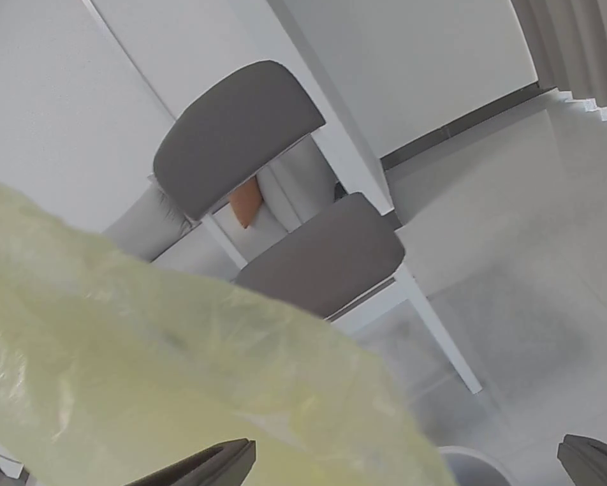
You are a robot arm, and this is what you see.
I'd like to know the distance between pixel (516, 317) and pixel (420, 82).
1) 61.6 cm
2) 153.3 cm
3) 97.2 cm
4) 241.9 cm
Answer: 2
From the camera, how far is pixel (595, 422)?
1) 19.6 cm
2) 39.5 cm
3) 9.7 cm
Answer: 2
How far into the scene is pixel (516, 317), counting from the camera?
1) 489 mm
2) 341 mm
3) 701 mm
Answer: 3
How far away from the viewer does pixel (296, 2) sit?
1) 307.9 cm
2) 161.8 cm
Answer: 2
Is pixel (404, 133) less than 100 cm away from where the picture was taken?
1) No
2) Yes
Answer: 1
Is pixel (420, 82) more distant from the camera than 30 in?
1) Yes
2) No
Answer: 1
